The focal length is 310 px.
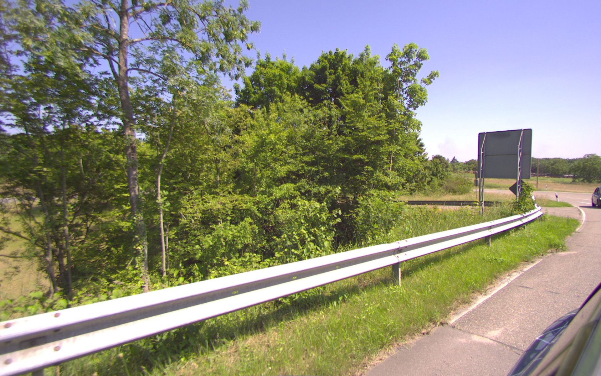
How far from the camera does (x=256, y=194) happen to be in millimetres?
10573

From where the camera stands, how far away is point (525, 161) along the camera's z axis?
42.8 ft

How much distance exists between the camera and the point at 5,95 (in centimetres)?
613

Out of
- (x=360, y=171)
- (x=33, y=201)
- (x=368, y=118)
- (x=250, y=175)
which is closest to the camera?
(x=33, y=201)

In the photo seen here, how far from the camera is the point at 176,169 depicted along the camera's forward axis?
31.0ft

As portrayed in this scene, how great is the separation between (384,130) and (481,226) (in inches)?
283

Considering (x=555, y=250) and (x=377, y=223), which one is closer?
(x=555, y=250)

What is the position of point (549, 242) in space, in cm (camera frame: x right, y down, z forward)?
(623, 138, 765)

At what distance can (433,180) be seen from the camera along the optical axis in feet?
131

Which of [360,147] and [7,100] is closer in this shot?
[7,100]

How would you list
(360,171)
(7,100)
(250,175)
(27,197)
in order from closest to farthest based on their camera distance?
(7,100) < (27,197) < (250,175) < (360,171)

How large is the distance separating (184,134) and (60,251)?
4.23 metres

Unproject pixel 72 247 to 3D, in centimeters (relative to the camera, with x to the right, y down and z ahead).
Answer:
(-578, 156, 801)

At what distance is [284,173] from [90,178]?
596cm

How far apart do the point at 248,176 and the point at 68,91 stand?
5.51 meters

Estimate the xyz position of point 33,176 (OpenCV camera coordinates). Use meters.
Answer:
(-5.64, -0.16, 6.67)

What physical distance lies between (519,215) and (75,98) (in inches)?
474

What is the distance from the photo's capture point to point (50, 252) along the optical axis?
7.49 meters

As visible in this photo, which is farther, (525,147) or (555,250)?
(525,147)

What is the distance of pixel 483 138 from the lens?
1417 centimetres

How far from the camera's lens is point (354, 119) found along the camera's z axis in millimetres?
13127

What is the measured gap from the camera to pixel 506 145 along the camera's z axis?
13503mm

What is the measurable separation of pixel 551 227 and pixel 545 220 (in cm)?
227
